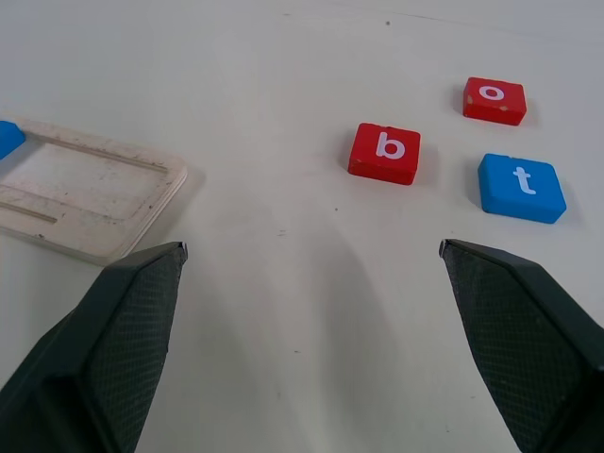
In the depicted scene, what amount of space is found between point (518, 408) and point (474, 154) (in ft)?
0.47

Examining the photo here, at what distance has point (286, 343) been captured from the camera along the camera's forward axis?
13.0 centimetres

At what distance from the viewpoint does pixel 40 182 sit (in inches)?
6.72

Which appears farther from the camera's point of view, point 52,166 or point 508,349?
point 52,166

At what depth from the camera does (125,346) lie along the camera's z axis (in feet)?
0.21

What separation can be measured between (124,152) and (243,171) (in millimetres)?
60

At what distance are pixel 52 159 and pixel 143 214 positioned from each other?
2.59 inches

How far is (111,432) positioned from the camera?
6.2cm

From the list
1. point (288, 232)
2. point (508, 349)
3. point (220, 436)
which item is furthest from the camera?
point (288, 232)

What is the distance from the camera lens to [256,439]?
112 mm

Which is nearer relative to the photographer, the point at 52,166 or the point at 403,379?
the point at 403,379

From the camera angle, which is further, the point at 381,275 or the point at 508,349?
the point at 381,275

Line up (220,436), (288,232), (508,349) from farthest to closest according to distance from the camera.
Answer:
1. (288,232)
2. (220,436)
3. (508,349)

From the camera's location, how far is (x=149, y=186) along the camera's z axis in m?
0.17

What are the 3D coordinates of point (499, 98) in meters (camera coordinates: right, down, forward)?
(0.109, -0.069, 0.199)

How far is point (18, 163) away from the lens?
18.0cm

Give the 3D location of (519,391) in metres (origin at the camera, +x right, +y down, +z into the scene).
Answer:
(0.042, 0.031, 0.069)

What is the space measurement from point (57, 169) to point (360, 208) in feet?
0.48

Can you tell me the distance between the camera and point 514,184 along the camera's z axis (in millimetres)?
162

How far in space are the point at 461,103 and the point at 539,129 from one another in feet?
0.14

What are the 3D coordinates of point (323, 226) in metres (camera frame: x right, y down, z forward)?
(0.011, 0.000, 0.159)

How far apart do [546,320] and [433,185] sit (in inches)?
4.65

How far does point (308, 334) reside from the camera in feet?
0.43
